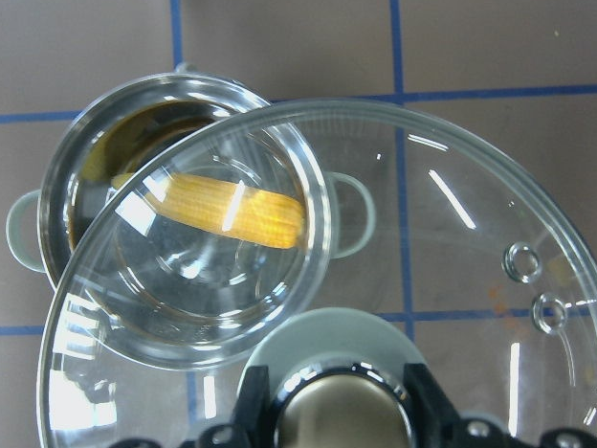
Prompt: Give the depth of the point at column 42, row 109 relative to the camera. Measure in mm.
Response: Approximately 502 millimetres

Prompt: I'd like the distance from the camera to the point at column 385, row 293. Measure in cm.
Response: Approximately 48.8 centimetres

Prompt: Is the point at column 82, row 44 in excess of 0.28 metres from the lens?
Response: Yes

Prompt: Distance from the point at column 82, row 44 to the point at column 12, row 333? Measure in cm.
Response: Approximately 33.8 centimetres

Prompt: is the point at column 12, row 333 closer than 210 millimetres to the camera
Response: No

